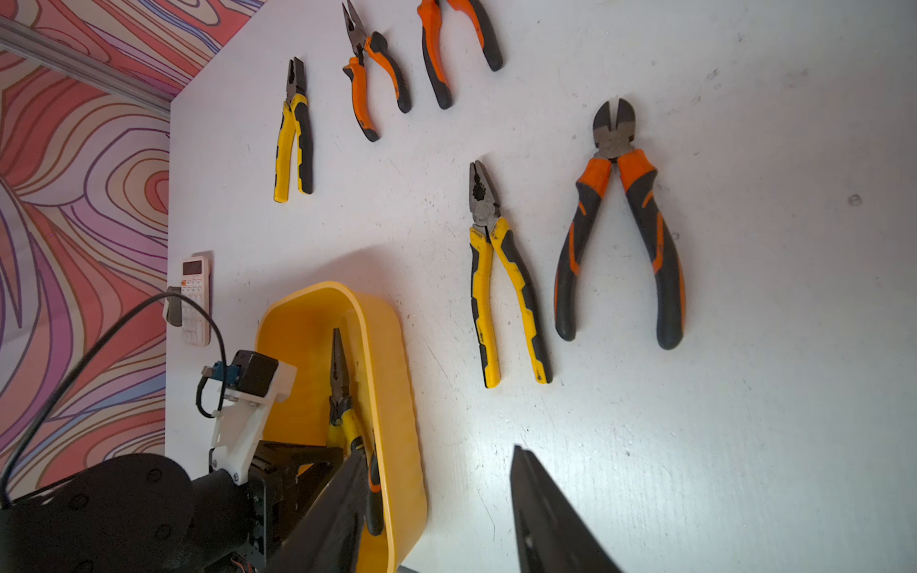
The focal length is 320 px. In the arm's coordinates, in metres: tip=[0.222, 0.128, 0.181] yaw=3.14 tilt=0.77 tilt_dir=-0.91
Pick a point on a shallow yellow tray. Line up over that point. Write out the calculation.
Shallow yellow tray: at (301, 321)
Spot straight below the gripper: (566, 384)
Gap right in the picture ≈ -0.284 m
Gap up in the picture ≈ 0.046 m
Picture right, in the arm's axes = (cos(yaw), sin(yaw)) = (cos(3.14), sin(3.14)) = (-1.000, 0.002)
Picture up, in the arm's axes = (-sin(yaw), cos(yaw)) = (-0.002, -1.000)
Move = gap right * picture right + gap up * picture up = -0.284 * (-1.000, 0.002) + 0.046 * (-0.002, -1.000) = (0.284, -0.047) m
Target = tip + move = (0.222, 0.128) + (0.284, -0.047) = (0.506, 0.081) m
Distance to move = sqrt(0.284^2 + (-0.047)^2) = 0.288 m
Lined up already (within 0.02 m)? 0.288 >= 0.02, so no
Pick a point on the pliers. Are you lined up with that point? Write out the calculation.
Pliers: at (492, 233)
Spot straight below the gripper: (566, 384)
Gap right in the picture ≈ -0.049 m
Gap up in the picture ≈ 0.110 m
Picture right, in the arm's axes = (cos(yaw), sin(yaw)) = (cos(3.14), sin(3.14)) = (-1.000, 0.002)
Picture up, in the arm's axes = (-sin(yaw), cos(yaw)) = (-0.002, -1.000)
Move = gap right * picture right + gap up * picture up = -0.049 * (-1.000, 0.002) + 0.110 * (-0.002, -1.000) = (0.049, -0.110) m
Target = tip + move = (0.222, 0.128) + (0.049, -0.110) = (0.271, 0.018) m
Distance to move = sqrt(0.049^2 + (-0.110)^2) = 0.120 m
Lined up (within 0.02 m)? 0.120 >= 0.02, so no
